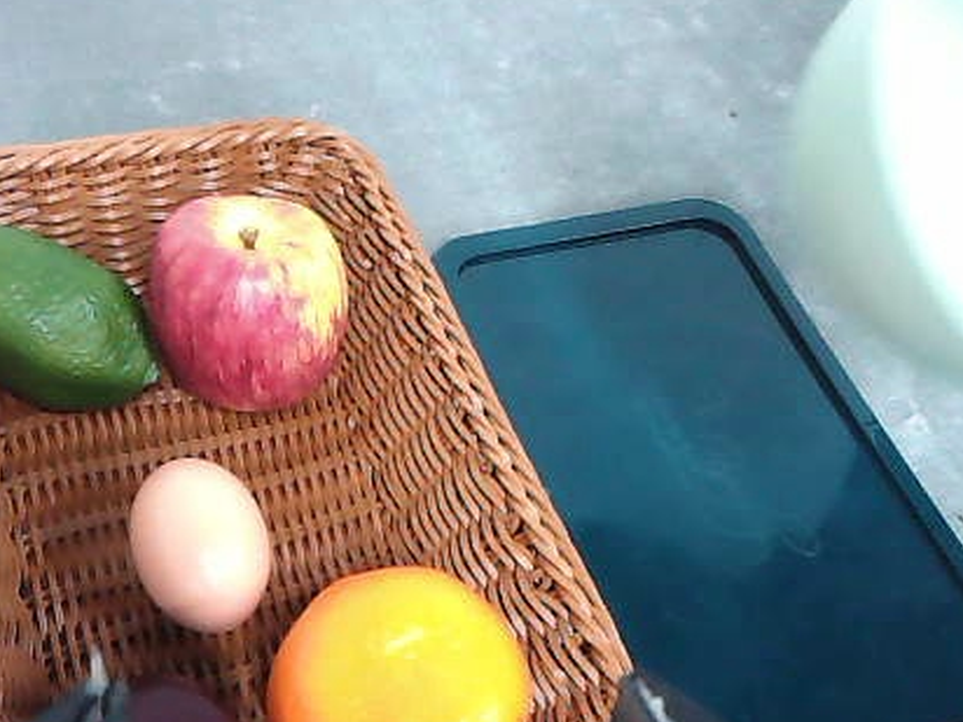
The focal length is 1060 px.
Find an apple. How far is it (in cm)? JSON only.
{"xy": [246, 300], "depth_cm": 35.0}
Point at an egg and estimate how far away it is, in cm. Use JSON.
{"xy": [199, 540], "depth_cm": 33.0}
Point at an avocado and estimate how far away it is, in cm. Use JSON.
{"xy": [45, 323], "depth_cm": 35.3}
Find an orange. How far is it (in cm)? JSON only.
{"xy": [398, 699], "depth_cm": 29.3}
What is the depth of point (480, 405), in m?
0.36
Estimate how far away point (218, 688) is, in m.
0.35
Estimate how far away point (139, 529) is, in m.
0.34
